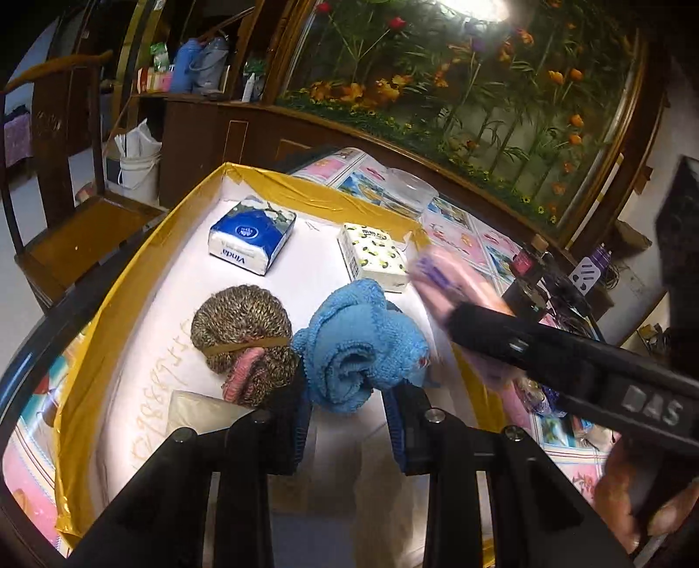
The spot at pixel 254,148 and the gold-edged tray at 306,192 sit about 131.8 cm from each other.
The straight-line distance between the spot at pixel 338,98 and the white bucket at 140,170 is 130.1 cm.
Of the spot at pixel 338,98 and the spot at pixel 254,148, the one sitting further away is the spot at pixel 254,148.
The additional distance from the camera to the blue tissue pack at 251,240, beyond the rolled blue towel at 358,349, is 10.8 cm.
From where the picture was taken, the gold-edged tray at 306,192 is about 27.6 cm away.
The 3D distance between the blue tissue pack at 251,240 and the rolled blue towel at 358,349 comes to 14.7 cm.
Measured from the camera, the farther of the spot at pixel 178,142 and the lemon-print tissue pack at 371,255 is the spot at pixel 178,142.
